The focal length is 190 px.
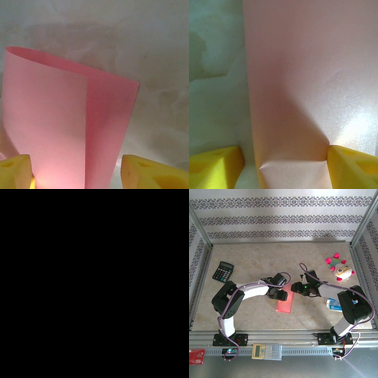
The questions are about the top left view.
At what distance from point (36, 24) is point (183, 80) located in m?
0.112

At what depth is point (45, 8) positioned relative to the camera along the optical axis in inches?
5.38

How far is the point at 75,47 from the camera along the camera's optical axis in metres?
0.126

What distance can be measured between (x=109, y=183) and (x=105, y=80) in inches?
2.60

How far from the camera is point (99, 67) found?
0.118m

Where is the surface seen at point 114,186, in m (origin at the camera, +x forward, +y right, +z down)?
(0.123, 0.012, 0.058)

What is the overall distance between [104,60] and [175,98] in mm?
45

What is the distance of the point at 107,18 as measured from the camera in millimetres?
111

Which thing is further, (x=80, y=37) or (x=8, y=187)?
(x=80, y=37)

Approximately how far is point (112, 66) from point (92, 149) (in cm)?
5.4

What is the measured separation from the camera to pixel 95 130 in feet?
0.398

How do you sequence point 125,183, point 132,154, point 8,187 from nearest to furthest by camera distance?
point 8,187
point 125,183
point 132,154

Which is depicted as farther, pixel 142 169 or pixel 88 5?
pixel 88 5

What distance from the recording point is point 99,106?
0.119 metres

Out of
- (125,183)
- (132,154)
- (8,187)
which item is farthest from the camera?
(132,154)

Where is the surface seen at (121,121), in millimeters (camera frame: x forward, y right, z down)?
(113, 15, 16)

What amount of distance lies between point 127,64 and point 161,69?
18mm

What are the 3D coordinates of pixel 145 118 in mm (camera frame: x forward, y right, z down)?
(106, 27, 13)

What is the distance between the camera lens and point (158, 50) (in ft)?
0.322

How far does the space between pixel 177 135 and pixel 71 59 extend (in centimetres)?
7.8

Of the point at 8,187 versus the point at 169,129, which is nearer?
the point at 8,187

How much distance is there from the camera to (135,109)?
0.357ft

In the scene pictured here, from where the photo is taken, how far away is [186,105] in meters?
0.095
